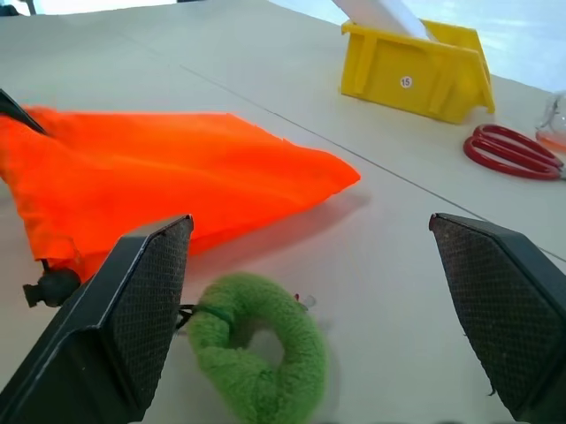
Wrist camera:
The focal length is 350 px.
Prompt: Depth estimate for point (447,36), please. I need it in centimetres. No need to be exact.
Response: 45 centimetres

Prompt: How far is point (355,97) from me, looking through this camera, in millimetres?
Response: 423 millimetres

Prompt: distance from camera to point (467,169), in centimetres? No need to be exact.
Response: 33 centimetres

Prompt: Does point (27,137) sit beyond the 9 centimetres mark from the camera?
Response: Yes

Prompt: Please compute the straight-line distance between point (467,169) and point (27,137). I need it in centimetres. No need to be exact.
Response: 34 centimetres

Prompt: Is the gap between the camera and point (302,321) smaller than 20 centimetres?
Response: Yes

